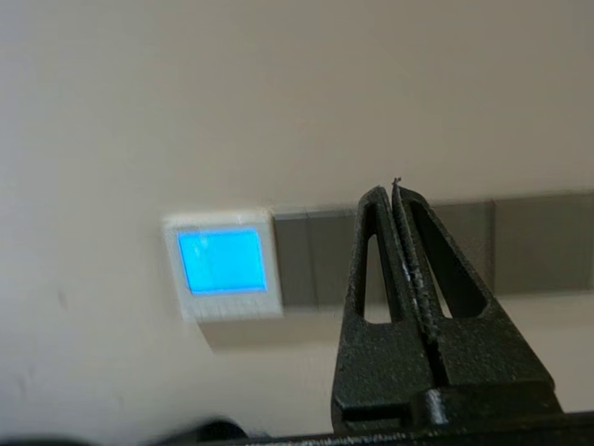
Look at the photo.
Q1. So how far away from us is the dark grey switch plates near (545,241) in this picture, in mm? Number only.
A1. 286

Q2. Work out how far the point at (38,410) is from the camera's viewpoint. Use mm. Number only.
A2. 405

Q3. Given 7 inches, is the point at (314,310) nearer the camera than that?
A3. No

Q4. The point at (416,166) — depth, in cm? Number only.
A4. 29.9

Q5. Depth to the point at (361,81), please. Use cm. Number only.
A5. 28.7

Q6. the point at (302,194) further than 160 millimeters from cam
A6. Yes

